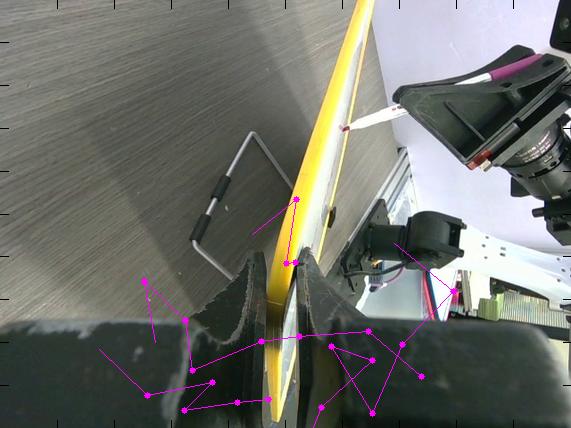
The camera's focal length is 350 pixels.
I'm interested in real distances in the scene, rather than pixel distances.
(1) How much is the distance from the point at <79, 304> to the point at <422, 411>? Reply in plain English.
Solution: Approximately 259 mm.
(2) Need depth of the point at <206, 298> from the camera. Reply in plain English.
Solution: The depth is 325 mm.
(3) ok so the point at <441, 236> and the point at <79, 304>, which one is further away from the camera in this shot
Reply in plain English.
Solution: The point at <441, 236> sits farther back.
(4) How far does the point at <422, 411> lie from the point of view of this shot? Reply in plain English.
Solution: I'd say 29 mm.
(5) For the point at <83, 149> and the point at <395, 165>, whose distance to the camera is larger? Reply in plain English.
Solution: The point at <395, 165> is the more distant one.
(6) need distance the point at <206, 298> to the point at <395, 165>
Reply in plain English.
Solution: That's roughly 553 mm.
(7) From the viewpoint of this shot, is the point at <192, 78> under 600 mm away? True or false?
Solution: True.
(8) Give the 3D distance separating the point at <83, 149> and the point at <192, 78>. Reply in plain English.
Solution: My estimate is 120 mm.
